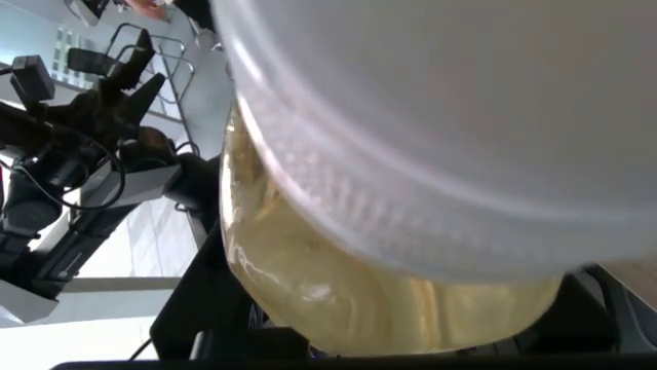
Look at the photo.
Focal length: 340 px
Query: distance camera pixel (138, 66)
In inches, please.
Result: about 20.3in
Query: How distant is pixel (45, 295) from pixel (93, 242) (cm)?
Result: about 13.7cm
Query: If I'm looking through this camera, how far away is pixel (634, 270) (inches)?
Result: about 11.4in
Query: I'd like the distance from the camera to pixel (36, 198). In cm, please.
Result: about 44.6cm
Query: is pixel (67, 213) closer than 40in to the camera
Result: yes
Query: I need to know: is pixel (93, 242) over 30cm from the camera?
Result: yes
